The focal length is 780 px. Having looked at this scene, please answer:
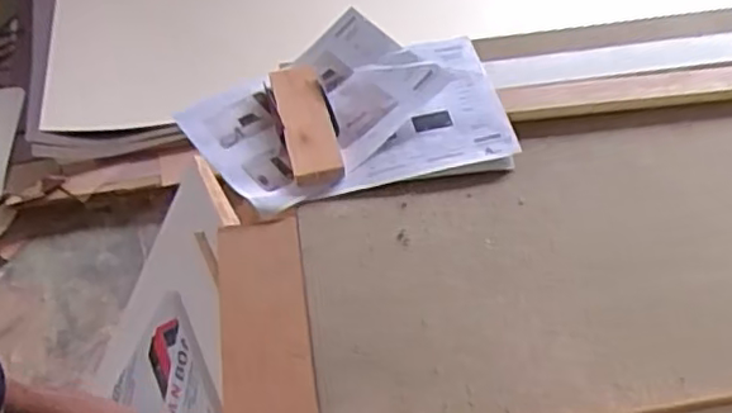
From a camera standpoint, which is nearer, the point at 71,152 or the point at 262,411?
the point at 262,411

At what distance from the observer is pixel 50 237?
1.826 metres

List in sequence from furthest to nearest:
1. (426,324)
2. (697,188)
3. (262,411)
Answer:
(697,188) > (426,324) > (262,411)

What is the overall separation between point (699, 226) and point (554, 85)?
0.247m

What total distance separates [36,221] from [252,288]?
3.983 feet

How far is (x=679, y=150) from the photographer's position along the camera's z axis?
0.907m

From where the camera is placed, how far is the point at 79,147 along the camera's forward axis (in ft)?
6.134

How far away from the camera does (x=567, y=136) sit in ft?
3.055

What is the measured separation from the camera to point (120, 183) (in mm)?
1866

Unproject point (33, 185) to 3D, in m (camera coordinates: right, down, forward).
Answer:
(-0.775, -0.049, 1.809)

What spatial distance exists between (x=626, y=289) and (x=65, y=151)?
1482 mm

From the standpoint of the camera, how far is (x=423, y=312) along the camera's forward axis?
78.2cm

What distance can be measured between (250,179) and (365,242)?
0.515ft

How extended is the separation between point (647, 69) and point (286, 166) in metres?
0.460

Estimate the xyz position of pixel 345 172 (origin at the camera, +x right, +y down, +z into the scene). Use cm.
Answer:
(-2.4, -3.9, 89.5)

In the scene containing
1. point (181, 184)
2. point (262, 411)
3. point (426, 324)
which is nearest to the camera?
point (262, 411)

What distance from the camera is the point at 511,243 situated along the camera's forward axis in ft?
2.731

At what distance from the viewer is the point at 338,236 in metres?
0.845

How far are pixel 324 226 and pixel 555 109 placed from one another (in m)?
0.322

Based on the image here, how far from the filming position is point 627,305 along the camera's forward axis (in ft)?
2.573

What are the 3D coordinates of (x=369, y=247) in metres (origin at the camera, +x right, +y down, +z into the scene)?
(0.003, 0.044, 0.835)

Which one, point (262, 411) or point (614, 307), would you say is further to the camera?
point (614, 307)

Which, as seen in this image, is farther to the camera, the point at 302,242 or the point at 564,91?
the point at 564,91
